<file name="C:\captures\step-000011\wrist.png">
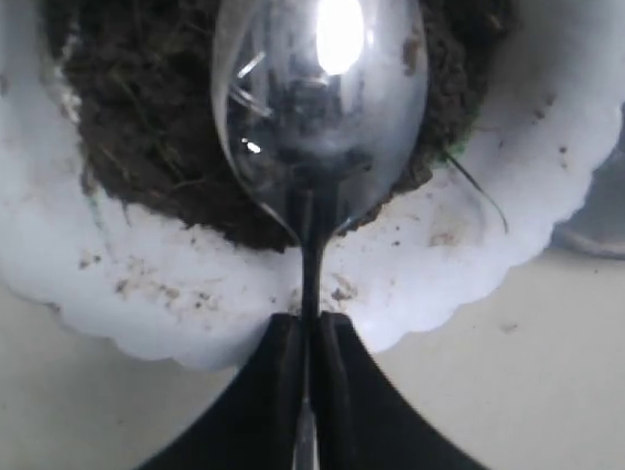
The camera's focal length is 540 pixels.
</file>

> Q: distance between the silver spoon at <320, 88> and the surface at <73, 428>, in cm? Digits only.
22.0
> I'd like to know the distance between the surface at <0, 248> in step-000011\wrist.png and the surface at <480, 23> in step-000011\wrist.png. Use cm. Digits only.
10.8
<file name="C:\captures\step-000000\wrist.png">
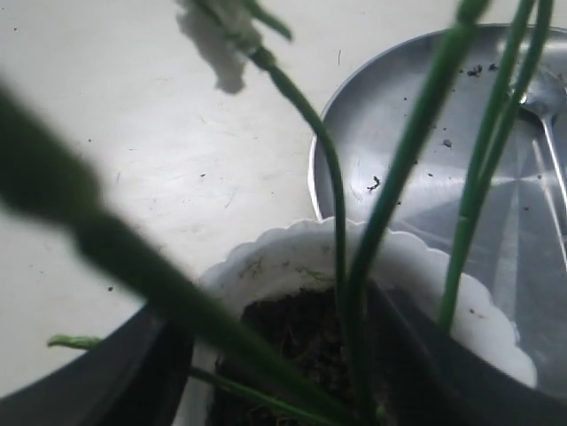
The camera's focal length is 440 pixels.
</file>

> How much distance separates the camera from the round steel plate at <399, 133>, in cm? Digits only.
30.1
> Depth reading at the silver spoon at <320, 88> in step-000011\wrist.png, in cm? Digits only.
9.9
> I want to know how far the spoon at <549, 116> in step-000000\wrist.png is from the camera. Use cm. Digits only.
29.0
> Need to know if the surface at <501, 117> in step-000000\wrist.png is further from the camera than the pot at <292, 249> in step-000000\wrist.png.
yes
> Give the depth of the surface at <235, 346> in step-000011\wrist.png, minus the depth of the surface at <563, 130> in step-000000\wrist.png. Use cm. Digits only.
-16.4
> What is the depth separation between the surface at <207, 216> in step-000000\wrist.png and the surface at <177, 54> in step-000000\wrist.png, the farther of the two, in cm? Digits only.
10.0
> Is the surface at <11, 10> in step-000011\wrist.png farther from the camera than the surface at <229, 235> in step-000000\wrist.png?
no
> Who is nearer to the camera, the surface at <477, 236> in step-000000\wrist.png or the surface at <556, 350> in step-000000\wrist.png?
surface at <556, 350> in step-000000\wrist.png
